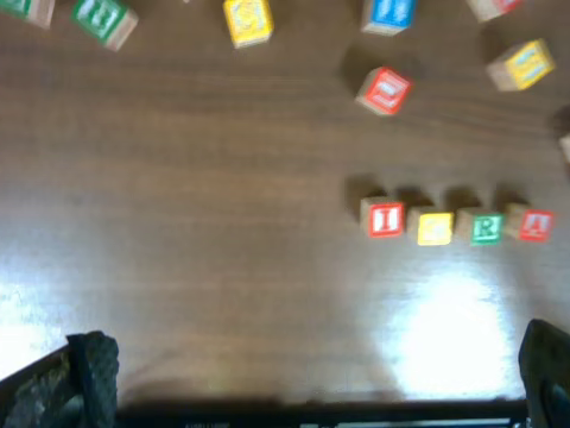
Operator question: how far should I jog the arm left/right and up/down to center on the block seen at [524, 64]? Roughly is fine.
19 centimeters right, then 4 centimeters up

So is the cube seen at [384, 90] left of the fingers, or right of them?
Right

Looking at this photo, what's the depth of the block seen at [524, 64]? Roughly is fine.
Approx. 33 centimeters

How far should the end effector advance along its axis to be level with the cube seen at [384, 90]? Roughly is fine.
Approx. 27 centimeters

